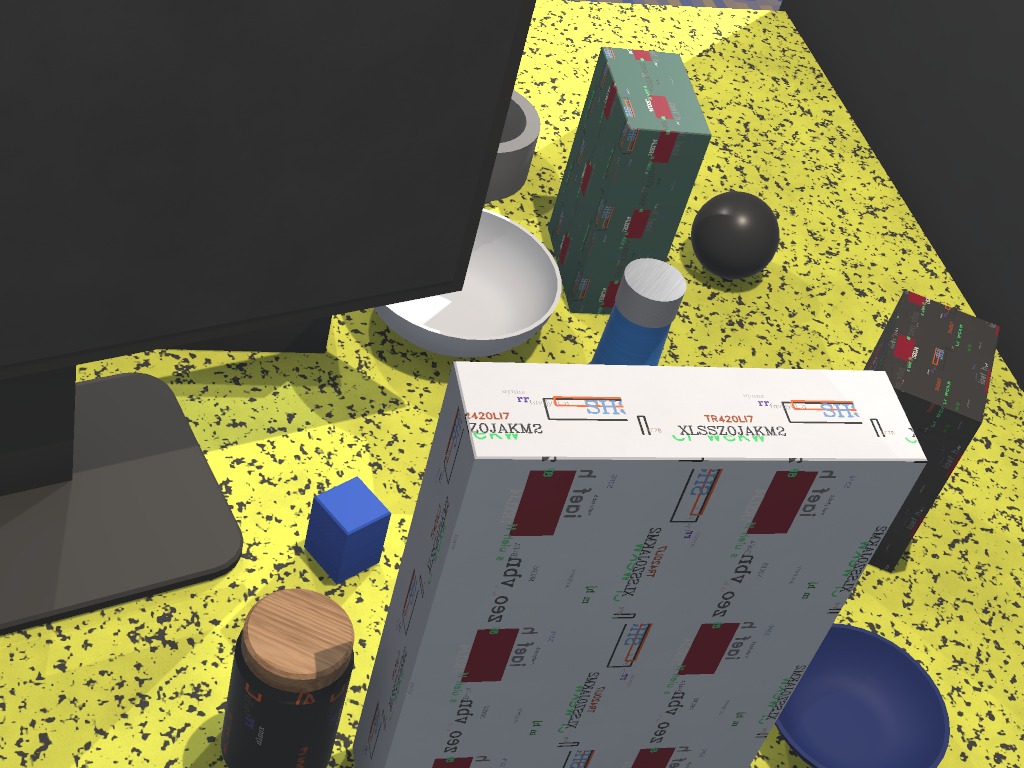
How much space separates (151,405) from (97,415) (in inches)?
1.36

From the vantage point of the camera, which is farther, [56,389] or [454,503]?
[56,389]

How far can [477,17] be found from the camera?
2.762ft

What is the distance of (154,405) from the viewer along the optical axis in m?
1.022

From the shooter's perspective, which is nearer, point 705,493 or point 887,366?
point 705,493

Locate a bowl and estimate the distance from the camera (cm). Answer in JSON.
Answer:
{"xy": [865, 706], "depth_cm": 98.1}

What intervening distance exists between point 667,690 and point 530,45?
2.555 feet

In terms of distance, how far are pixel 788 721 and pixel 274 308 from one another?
38.9 centimetres

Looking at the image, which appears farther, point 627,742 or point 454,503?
point 627,742

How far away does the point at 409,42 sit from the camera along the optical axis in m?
0.832

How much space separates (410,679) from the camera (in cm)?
75.1

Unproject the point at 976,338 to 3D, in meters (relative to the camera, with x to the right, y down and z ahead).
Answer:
(0.295, -0.029, 1.023)

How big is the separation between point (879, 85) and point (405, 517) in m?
0.657

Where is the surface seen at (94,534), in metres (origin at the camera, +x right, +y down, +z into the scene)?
(-0.244, 0.088, 0.942)

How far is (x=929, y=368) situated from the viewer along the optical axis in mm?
992

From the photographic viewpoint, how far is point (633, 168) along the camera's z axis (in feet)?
3.593

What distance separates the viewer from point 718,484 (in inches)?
26.99

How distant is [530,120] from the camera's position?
4.148 feet
